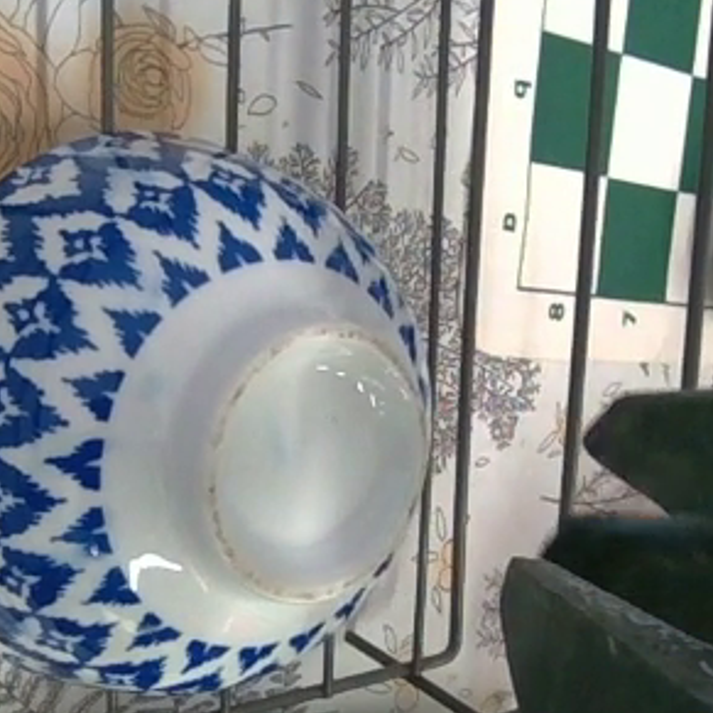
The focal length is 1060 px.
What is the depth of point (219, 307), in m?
0.17
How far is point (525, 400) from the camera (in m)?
0.33
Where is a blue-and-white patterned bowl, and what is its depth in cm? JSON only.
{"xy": [158, 381], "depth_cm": 16.7}
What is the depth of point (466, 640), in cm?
32.7
